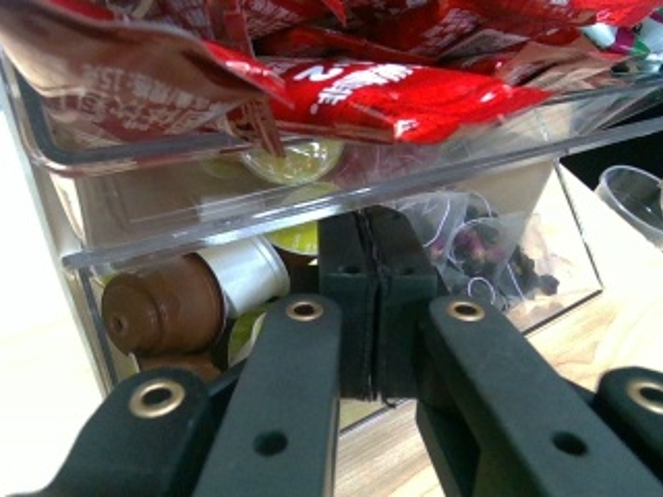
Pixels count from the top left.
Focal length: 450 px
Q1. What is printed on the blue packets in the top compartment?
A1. The packets are red, with white lettering

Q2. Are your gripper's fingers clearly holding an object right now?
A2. No, they look closed with nothing clearly held

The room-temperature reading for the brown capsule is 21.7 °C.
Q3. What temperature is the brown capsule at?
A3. 21.7 °C

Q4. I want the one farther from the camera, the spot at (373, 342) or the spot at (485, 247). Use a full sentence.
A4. Between the spot at (373, 342) and the spot at (485, 247), the greater distance from the camera belongs to the spot at (485, 247).

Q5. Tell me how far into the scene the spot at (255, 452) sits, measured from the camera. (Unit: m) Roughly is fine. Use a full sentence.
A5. The spot at (255, 452) appears at a camera distance of 0.05 meters.

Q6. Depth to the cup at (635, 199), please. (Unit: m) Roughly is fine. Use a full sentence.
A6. The cup at (635, 199) appears at a camera distance of 0.33 meters.

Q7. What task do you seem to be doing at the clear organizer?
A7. Probably reaching in to get a capsule or tea bag

